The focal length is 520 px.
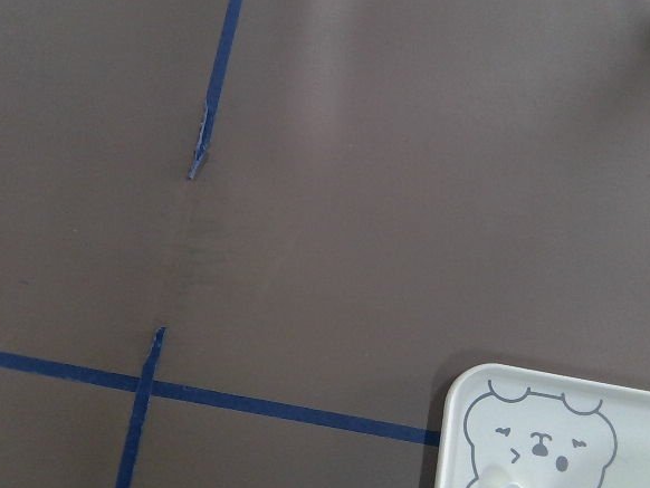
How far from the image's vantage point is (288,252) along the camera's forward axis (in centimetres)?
37.4

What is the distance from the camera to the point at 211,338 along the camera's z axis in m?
0.36

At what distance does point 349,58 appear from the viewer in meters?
0.41

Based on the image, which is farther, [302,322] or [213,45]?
[213,45]

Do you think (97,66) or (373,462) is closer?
(373,462)

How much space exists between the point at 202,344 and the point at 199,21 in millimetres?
243

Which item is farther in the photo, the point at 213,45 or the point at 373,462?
the point at 213,45

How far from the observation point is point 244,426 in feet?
1.15

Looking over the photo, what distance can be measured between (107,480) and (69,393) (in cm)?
6.2

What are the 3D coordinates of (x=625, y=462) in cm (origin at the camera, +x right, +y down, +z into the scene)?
(21.5, 15.7, 36.9)

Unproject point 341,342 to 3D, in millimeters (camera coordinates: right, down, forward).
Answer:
(11, 69, 366)

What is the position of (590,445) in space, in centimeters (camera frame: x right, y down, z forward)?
(18.9, 14.4, 36.8)

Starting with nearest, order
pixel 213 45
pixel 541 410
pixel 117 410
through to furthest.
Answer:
pixel 117 410 < pixel 541 410 < pixel 213 45

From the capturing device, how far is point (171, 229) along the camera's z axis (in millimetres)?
368

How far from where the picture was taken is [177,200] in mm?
373

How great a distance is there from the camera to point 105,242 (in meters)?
0.36

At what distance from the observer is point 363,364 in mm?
365

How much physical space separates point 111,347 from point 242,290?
0.315 feet

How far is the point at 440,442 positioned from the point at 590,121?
276mm

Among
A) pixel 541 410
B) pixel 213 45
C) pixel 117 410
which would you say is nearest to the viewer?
pixel 117 410

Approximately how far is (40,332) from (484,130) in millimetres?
353

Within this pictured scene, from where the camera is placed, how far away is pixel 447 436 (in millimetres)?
352

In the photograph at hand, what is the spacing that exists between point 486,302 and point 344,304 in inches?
4.13
